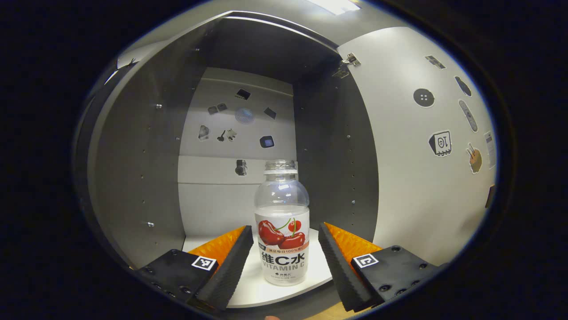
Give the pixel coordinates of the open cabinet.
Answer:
(133, 178)

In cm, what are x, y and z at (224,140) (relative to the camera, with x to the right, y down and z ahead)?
(-16.2, -6.6, 36.7)

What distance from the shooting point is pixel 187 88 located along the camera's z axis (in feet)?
0.781

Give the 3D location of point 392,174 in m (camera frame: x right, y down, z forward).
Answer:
(0.189, 0.025, 0.193)

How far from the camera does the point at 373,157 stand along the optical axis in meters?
0.234

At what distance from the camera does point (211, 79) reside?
364mm

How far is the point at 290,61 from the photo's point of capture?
1.174ft

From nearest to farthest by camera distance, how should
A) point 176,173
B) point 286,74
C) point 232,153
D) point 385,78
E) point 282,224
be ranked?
point 282,224 < point 385,78 < point 176,173 < point 232,153 < point 286,74

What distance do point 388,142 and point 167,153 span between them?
400 mm

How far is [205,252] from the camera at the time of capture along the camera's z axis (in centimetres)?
7.7

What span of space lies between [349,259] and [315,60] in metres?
0.524

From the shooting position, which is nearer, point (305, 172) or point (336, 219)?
point (336, 219)

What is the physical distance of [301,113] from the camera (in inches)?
18.18

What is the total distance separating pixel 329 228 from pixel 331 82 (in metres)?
0.406

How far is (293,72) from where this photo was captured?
43.4 centimetres

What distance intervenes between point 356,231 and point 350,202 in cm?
7.7

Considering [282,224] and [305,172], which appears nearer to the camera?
[282,224]

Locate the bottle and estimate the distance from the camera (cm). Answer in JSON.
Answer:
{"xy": [282, 231], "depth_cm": 12.9}

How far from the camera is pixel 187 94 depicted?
0.825ft
